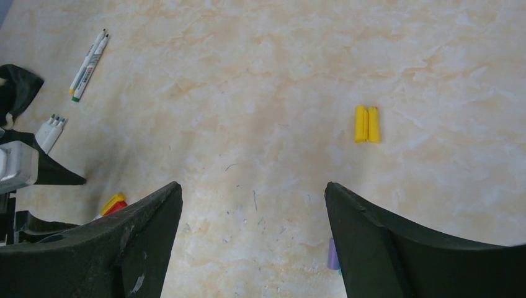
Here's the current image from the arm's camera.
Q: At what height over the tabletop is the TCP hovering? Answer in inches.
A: approx. 6.8 inches
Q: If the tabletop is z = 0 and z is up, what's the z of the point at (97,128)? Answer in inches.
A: approx. 0.0 inches
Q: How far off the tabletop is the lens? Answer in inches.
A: approx. 12.4 inches
